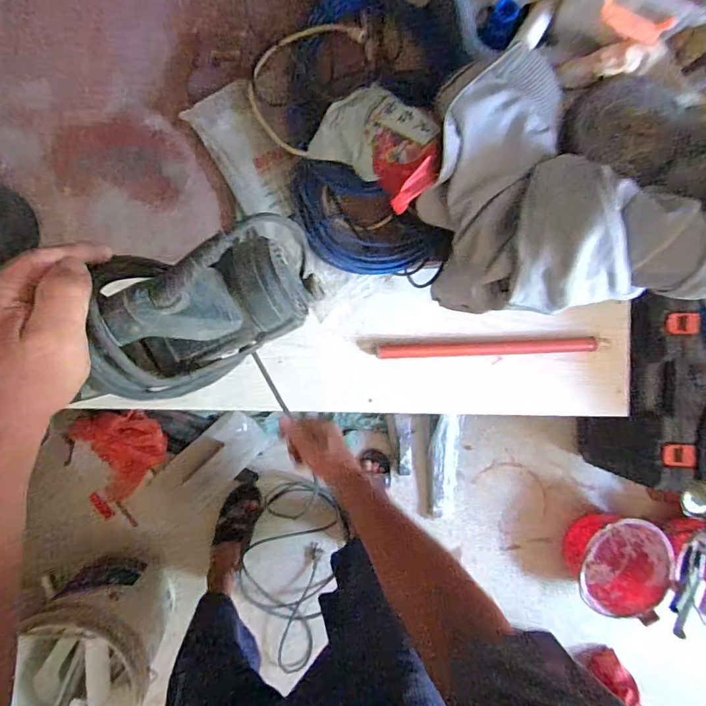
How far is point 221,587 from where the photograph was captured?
1.113 m

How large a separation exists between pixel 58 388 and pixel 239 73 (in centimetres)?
68.9

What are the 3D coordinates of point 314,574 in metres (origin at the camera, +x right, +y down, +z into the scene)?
(-0.112, 0.646, 1.256)

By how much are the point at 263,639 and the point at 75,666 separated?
469mm

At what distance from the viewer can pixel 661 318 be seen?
104.2 cm

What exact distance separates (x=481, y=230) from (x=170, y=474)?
3.388 feet

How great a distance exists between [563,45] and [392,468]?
1.030 m

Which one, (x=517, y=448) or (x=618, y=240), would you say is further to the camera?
(x=517, y=448)

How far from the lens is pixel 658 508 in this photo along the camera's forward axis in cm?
132.6

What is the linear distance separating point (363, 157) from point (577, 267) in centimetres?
33.1

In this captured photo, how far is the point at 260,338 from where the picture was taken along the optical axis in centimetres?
40.6

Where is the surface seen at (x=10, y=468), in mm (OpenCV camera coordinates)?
(-204, 69, 257)

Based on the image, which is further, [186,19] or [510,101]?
[186,19]

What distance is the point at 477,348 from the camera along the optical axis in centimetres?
92.3

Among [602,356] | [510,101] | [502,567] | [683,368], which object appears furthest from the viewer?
[502,567]

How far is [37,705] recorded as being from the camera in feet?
3.066

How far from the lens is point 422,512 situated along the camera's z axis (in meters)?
1.287

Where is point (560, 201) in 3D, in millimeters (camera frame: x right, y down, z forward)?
(249, -182, 518)

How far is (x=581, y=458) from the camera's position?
1.338 meters

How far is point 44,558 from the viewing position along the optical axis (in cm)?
114.3

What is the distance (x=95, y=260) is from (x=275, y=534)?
1.071m

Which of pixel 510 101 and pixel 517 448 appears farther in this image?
pixel 517 448

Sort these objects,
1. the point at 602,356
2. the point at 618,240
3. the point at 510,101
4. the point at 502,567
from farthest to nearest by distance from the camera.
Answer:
1. the point at 502,567
2. the point at 602,356
3. the point at 510,101
4. the point at 618,240
